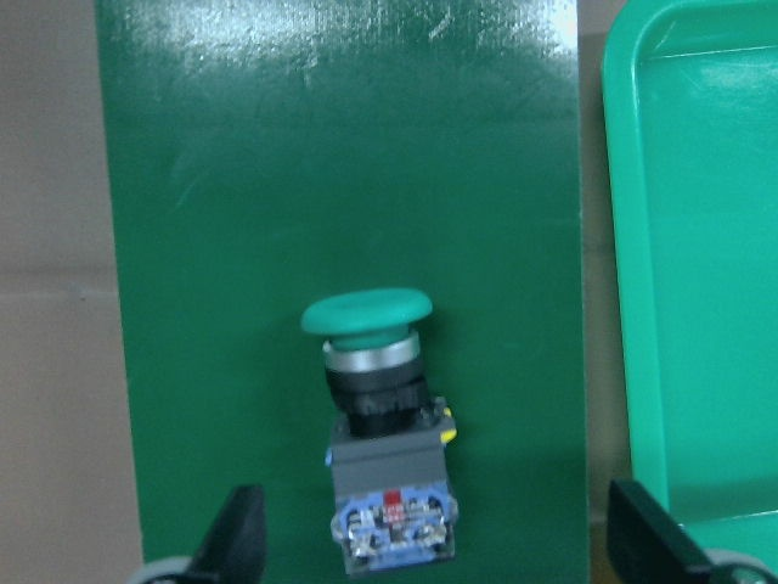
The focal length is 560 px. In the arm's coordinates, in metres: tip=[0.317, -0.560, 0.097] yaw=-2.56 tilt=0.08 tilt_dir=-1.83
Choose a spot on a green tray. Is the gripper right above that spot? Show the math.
Green tray: pixel (689, 66)
Where the gripper would land: (434, 499)
Gap right in the picture ~ 0.128 m
Gap up in the picture ~ 0.154 m
Picture right, in the arm's axes = (cos(yaw), sin(yaw)) = (cos(-2.56), sin(-2.56)) = (-0.836, -0.549)
Picture up, in the arm's axes = (-sin(yaw), cos(yaw)) = (0.549, -0.836)
Move = gap right * picture right + gap up * picture up = 0.128 * (-0.836, -0.549) + 0.154 * (0.549, -0.836) = (-0.022, -0.199) m
Goal = tip + move = (0.317, -0.560) + (-0.022, -0.199) = (0.295, -0.759) m
Distance to move = sqrt((-0.022)**2 + (-0.199)**2) = 0.200 m
Lined up (within 0.02 m)? 0.200 >= 0.02, so no
